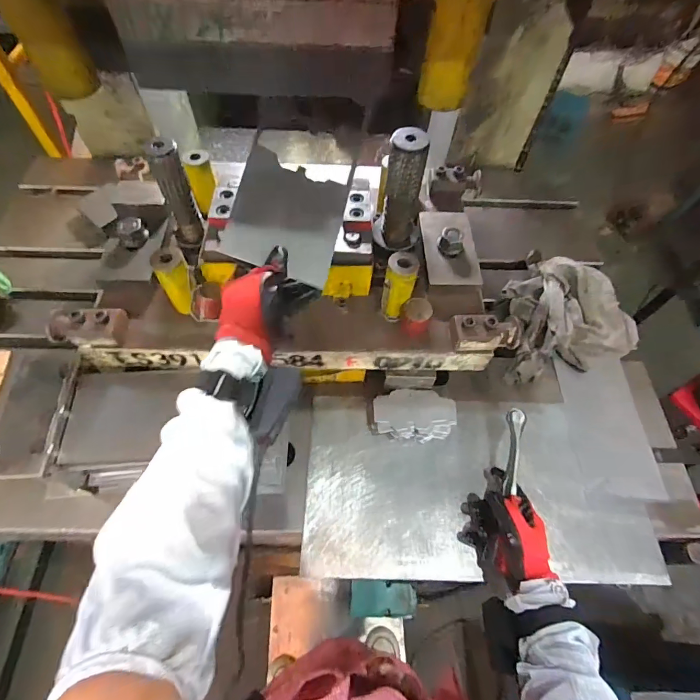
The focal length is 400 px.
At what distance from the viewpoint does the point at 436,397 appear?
2.070 feet

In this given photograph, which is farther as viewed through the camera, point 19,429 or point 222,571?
point 19,429

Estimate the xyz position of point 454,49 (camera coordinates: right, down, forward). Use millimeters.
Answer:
(75, -216, 289)

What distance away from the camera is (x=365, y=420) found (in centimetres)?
64.1

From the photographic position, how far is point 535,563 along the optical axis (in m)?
0.480

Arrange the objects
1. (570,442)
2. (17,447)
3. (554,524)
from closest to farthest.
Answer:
(17,447), (554,524), (570,442)

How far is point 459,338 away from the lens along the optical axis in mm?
546

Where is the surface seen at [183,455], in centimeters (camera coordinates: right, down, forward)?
(-13.9, 8.8, 33.6)

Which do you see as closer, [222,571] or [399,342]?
[222,571]

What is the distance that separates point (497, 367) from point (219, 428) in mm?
513

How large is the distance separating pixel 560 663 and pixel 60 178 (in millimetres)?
1328

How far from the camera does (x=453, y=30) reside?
281mm

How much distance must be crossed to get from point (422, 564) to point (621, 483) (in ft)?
1.118

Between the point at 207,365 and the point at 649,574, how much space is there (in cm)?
64.7

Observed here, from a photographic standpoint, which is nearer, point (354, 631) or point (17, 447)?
point (17, 447)

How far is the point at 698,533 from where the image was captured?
0.592m

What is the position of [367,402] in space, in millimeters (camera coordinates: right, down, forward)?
(29, 86, 656)

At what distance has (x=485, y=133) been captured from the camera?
920 mm

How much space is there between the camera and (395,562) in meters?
0.553

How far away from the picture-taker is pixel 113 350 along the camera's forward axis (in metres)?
0.545

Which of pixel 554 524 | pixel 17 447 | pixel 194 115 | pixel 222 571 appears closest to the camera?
pixel 222 571

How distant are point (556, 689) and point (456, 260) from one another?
0.519 m

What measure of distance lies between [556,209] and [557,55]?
1.019 feet
